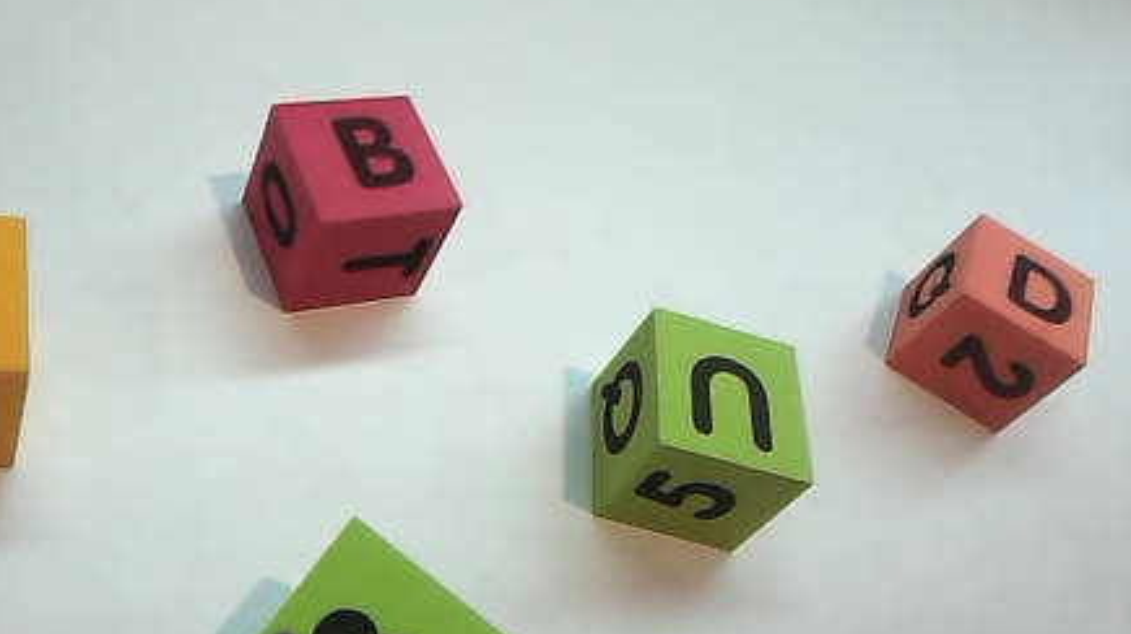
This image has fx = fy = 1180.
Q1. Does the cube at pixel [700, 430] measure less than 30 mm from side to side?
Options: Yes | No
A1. No

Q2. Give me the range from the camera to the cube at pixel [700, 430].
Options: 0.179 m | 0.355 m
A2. 0.355 m

